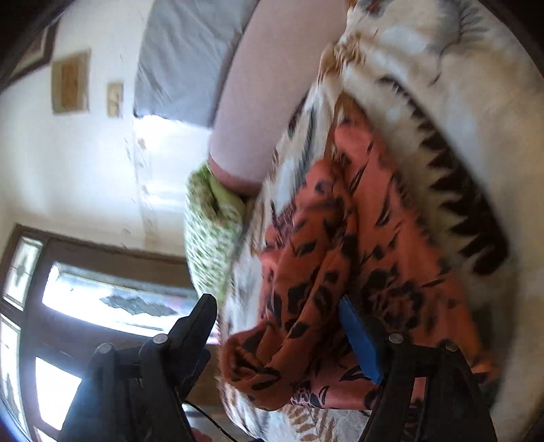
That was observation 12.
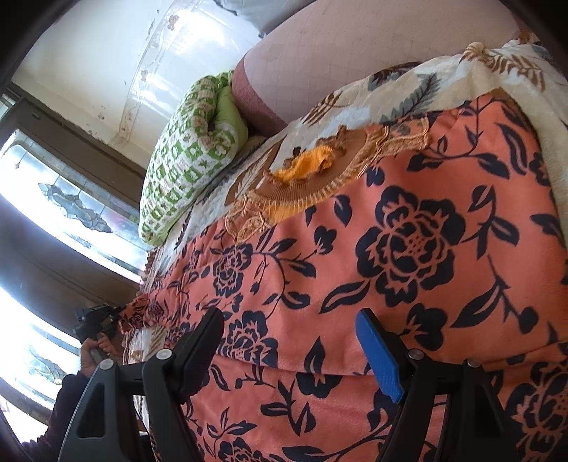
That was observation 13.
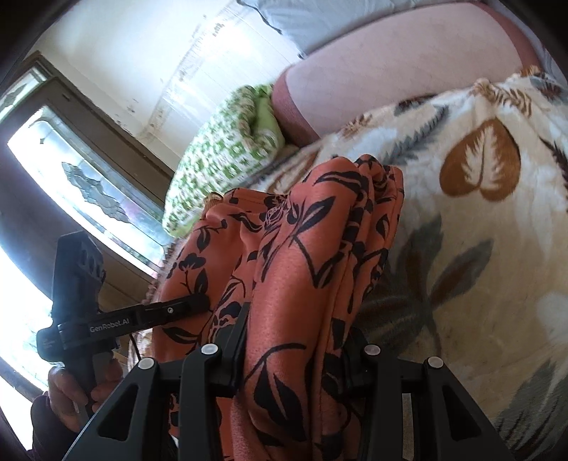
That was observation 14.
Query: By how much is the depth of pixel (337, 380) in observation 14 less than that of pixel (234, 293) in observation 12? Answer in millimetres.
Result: 643 millimetres
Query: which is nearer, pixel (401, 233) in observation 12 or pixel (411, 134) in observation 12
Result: Pixel (401, 233) in observation 12
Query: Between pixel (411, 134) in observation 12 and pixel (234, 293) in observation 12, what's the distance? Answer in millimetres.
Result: 689 millimetres
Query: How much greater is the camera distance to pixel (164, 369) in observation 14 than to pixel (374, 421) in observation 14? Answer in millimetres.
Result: 23 millimetres
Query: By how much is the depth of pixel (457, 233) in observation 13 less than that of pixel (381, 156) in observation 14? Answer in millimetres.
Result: 188 millimetres
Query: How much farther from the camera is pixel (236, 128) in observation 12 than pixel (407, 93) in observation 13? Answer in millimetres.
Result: 332 millimetres
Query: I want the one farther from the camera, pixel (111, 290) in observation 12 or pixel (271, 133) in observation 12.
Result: Pixel (111, 290) in observation 12
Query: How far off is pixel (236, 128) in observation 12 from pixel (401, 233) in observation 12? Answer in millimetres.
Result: 545 millimetres
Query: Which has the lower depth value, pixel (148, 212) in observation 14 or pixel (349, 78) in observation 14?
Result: Pixel (349, 78) in observation 14
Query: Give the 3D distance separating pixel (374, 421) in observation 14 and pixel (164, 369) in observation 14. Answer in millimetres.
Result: 75 millimetres
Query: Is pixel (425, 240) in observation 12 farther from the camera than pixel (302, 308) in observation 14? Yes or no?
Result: Yes
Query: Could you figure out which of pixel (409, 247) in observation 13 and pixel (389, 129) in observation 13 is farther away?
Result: Pixel (389, 129) in observation 13
